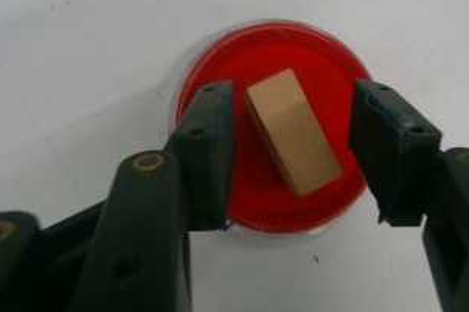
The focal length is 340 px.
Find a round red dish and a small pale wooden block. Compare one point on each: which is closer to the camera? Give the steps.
Round red dish: pixel (266, 47), depth ≈ 12.3 cm
Small pale wooden block: pixel (280, 110), depth ≈ 9.7 cm
Depths: 9.7 < 12.3
Closer: small pale wooden block
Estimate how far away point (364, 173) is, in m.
0.097
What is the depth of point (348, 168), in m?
0.125
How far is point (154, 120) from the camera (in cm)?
12.7
